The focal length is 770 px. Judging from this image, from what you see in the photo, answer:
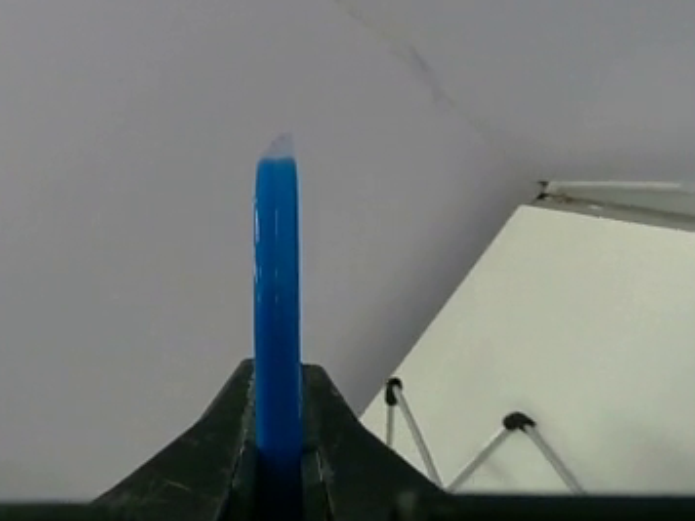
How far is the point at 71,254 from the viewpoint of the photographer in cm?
70.1

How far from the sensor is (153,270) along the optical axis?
0.73 metres

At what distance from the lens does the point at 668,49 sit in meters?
0.48

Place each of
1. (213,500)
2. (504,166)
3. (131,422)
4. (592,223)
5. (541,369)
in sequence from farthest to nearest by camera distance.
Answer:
1. (504,166)
2. (131,422)
3. (592,223)
4. (541,369)
5. (213,500)

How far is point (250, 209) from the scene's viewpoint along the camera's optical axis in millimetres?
753

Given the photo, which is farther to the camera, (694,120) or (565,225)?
(565,225)

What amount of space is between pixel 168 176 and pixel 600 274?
0.39 metres

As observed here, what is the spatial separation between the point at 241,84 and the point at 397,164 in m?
0.18

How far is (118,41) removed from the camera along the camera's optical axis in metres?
0.69

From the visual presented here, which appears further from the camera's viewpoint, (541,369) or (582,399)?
(541,369)

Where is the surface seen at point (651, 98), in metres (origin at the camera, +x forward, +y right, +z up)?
(0.549, 0.208, 0.112)

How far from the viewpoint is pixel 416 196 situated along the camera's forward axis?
2.662 feet

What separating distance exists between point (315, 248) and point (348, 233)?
1.51 inches

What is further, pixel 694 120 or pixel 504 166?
pixel 504 166

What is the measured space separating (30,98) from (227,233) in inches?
8.65

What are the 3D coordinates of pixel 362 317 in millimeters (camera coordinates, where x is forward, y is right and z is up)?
(810, 14, -59)

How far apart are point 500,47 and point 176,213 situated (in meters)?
0.33

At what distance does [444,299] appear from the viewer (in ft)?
2.75

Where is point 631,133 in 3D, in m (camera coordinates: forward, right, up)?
(0.617, 0.219, 0.098)

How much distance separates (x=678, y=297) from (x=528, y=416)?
5.18 inches

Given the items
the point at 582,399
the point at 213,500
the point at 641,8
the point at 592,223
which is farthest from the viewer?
the point at 592,223

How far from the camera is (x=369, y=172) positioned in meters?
0.79

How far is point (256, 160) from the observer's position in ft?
2.46
